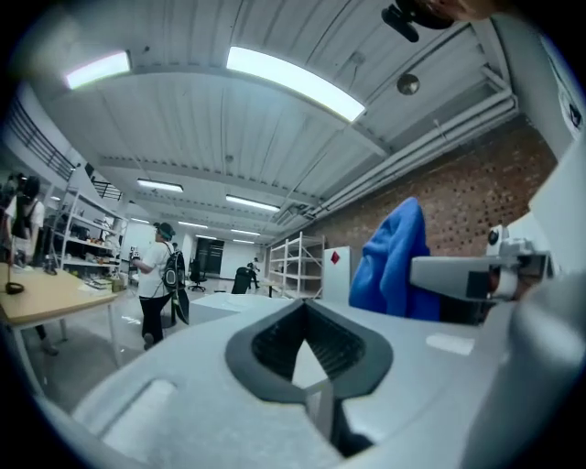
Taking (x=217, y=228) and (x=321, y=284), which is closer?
(x=321, y=284)

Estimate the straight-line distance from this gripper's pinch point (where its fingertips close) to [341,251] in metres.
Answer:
1.702

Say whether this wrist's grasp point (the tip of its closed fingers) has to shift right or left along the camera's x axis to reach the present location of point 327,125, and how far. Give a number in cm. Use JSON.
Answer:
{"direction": "right", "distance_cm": 31.7}

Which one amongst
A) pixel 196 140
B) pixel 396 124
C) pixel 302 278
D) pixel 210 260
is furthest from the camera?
pixel 210 260

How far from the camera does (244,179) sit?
2.481 m

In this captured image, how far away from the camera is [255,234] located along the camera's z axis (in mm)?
4671

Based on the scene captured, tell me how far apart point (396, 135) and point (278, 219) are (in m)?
3.310

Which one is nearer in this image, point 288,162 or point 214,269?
point 288,162

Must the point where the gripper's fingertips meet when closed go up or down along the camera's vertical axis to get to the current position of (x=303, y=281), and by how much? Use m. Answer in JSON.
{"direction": "down", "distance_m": 1.291}

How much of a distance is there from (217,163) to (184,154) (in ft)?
2.004

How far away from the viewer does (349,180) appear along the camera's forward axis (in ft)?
7.860

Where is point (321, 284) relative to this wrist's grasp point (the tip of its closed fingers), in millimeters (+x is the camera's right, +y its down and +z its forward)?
(472, 1092, 2734)

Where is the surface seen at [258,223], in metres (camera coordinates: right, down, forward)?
(-1.350, -0.250, 4.431)

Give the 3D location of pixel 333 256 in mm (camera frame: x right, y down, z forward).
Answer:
(466, 335, 1834)

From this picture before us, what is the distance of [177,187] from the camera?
206.7 cm

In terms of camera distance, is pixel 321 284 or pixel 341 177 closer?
pixel 341 177

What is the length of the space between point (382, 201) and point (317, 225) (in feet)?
5.841

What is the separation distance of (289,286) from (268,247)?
149.2 centimetres

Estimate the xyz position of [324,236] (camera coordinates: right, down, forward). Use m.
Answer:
(0.564, 0.119, 3.072)

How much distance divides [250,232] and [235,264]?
3.830 ft

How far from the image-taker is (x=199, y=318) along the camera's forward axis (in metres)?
0.438

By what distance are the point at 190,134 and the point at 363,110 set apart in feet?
7.107

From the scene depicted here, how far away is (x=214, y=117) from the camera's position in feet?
4.061

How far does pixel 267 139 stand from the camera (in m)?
1.634

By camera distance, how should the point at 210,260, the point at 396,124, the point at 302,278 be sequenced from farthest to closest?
the point at 210,260 > the point at 302,278 > the point at 396,124

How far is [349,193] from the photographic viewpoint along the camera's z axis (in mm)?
2176

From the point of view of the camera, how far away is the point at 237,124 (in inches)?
53.97
